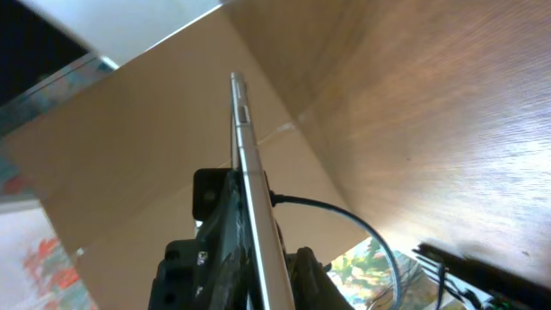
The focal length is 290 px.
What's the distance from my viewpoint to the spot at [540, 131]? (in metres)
The depth is 0.195 metres.
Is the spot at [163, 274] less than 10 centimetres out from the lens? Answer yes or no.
no
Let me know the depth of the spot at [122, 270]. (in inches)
The spot at [122, 270] sits about 32.2 inches away.
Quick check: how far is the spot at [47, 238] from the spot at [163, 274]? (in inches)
It's about 102.7 inches.
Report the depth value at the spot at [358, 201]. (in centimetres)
Depth: 72.6 centimetres.
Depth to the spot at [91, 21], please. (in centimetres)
Somewhere near 64.8 centimetres.
